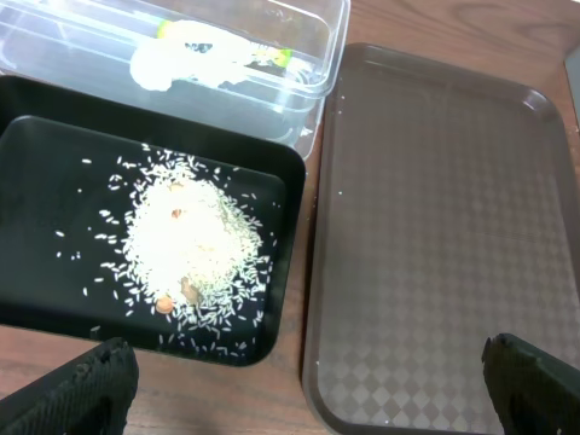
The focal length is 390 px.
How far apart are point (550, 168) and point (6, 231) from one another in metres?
0.55

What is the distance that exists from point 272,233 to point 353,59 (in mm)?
238

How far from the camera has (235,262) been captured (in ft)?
1.11

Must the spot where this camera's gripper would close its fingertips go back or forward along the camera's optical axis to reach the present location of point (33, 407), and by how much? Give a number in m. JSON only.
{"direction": "back", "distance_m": 0.032}

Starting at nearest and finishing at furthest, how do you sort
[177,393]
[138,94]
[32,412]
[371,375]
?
[32,412]
[177,393]
[371,375]
[138,94]

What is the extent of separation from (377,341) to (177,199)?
213mm

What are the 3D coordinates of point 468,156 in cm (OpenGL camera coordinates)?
(20.1, 6.9, -43.3)

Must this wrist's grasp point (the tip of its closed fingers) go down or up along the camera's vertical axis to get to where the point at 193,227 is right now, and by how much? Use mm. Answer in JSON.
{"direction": "up", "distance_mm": 25}

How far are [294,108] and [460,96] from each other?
0.26m

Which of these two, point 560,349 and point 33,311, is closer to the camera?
point 33,311

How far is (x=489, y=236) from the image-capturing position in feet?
1.30

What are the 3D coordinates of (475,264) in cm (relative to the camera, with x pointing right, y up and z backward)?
(18.5, -4.6, -38.2)

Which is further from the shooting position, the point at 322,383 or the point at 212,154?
the point at 212,154

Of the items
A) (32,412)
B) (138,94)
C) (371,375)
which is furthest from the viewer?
(138,94)

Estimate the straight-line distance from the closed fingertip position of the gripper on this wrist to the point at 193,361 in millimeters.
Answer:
237

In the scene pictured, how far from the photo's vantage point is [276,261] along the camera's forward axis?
34.5 cm

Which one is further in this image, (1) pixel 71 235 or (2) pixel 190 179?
(2) pixel 190 179

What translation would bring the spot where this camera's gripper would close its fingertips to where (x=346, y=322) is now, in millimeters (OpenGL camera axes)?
(45, -56, -241)

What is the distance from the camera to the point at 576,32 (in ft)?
1.87

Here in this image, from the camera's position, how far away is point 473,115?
459 millimetres

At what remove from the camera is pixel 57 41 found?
1.008ft

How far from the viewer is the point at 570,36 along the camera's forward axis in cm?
56.3

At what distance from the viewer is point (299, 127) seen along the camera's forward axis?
35.5 centimetres

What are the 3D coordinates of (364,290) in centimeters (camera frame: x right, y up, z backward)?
(6.7, -6.6, -35.0)

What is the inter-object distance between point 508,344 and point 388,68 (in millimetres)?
435

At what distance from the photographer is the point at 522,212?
41.7 centimetres

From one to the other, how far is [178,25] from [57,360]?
32.7cm
